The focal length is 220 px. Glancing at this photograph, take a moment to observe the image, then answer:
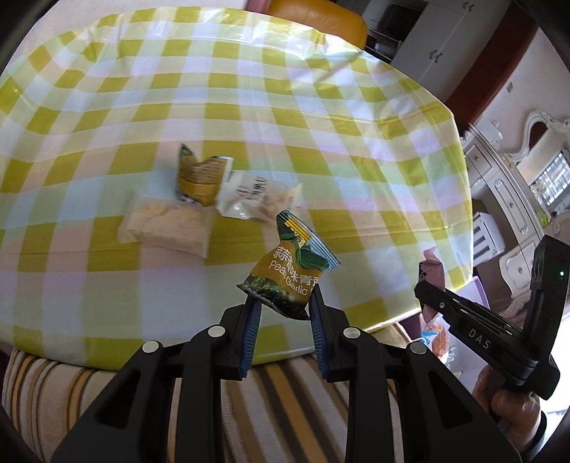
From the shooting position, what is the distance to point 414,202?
333 mm

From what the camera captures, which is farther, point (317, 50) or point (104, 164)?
point (317, 50)

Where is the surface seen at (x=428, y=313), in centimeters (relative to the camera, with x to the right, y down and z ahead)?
(13.6, 7.2, 16.9)

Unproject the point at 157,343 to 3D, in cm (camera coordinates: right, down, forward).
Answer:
(-4.9, 4.0, 6.6)

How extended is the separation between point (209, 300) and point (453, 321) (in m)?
0.189

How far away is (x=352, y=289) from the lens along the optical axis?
0.207m

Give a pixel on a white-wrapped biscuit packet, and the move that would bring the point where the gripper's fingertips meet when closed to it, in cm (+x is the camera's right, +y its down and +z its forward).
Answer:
[257,194], offset (-2.7, -7.5, 7.4)

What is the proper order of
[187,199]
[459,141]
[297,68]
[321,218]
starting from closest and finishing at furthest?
[187,199] < [321,218] < [459,141] < [297,68]

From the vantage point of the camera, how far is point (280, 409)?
0.356ft

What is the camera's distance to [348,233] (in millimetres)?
242

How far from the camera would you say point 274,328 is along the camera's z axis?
0.165 metres

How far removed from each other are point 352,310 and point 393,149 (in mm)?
340

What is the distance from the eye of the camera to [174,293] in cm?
15.2

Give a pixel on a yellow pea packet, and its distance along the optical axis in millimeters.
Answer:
(201, 175), 164 millimeters

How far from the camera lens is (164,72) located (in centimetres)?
28.7

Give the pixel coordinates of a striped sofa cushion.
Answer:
(285, 409)

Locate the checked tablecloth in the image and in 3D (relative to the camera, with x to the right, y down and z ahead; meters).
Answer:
[106, 267], at (-0.151, 0.026, 0.138)

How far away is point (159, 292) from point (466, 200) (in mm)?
479

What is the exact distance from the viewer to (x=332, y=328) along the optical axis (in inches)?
3.25

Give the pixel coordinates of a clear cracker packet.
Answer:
(167,221)

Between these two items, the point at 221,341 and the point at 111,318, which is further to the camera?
the point at 111,318

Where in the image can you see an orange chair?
[316,17]

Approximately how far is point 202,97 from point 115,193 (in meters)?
0.229
